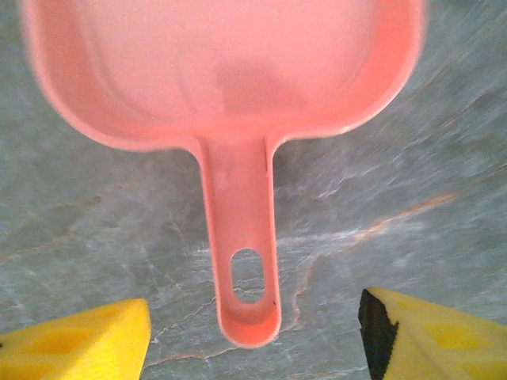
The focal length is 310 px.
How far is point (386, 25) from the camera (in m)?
0.13
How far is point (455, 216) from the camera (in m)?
0.16
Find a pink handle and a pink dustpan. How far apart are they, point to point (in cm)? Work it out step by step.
Pink handle: pixel (236, 169), depth: about 14.6 cm
Pink dustpan: pixel (220, 81), depth: about 13.8 cm
Offset across the image: about 3.9 cm
Depth offset = 14.6 - 13.8 = 0.8 cm
Total distance = sqrt(offset across the image^2 + depth offset^2) = sqrt(3.9^2 + 0.8^2) = 4.0 cm
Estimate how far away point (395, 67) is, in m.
0.14
